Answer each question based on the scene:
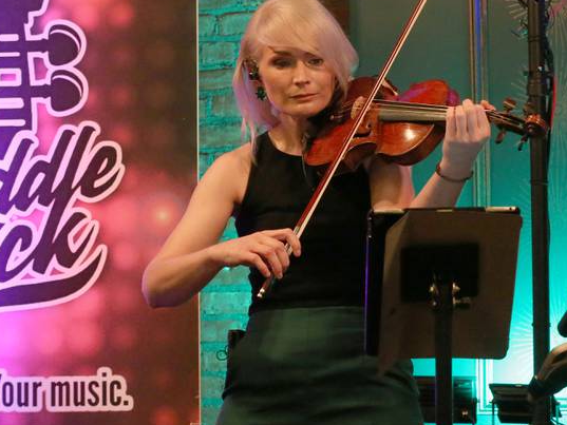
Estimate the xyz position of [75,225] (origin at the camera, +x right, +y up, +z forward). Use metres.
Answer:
(-0.64, -0.04, 3.15)

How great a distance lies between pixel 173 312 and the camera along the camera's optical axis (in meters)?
3.10

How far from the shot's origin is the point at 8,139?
3179mm

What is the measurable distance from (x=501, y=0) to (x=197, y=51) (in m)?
1.06

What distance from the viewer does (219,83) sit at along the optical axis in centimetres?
344

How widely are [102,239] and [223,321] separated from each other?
505 mm

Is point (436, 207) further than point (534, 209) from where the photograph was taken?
No

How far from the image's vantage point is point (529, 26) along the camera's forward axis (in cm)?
292

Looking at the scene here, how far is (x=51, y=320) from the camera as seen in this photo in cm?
313

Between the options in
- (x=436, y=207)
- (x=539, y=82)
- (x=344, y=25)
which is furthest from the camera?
(x=344, y=25)

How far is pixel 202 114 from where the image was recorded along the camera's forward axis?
3440 mm

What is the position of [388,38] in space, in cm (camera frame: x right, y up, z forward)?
(35, 59, 349)

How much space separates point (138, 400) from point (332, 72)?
5.10 feet

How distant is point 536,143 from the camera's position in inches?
115

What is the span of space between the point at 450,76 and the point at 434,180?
1.76 m

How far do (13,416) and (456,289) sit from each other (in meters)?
1.88

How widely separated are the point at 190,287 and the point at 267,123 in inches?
15.3

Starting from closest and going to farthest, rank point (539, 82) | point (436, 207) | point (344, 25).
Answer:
point (436, 207) → point (539, 82) → point (344, 25)

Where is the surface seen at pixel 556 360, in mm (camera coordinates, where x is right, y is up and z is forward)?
(589, -319, 2234)

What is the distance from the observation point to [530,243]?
11.2 feet

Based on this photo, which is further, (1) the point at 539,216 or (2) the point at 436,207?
(1) the point at 539,216

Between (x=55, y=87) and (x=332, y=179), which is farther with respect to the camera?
(x=55, y=87)

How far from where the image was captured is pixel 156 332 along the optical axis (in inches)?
122
